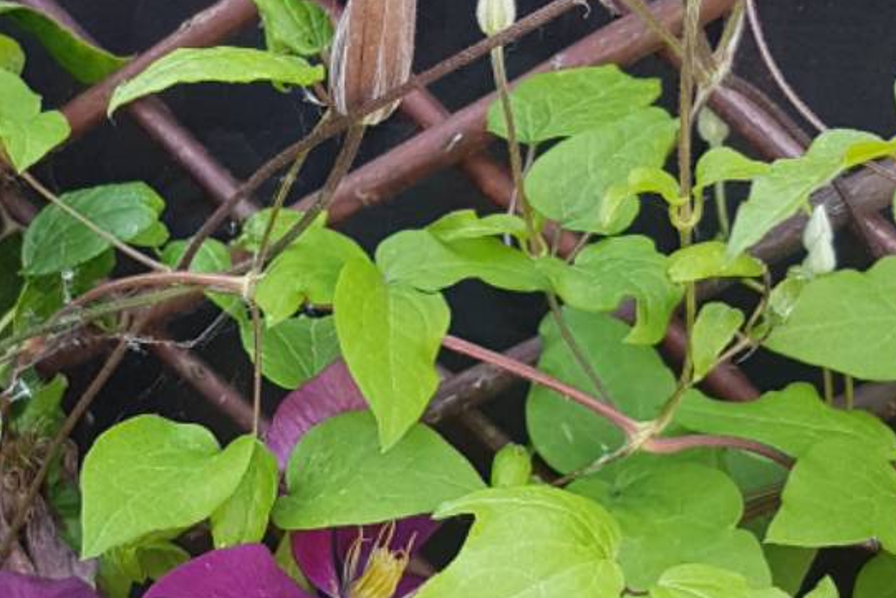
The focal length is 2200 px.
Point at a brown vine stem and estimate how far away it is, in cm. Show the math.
Position in the image: (611, 414)
Edges: (443, 345), (790, 464)
Span in pixels = √((790 - 443)² + (464 - 345)²) = 367 px
Physical span ≈ 10.1 cm
Distance from the camera = focal length · physical span / span in pixels = 2200 · 10.1 / 367 = 60.5 cm
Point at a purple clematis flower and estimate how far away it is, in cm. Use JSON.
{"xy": [340, 580], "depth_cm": 64.3}
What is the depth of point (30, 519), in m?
0.68
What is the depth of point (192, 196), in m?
0.74
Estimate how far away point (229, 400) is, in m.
0.73
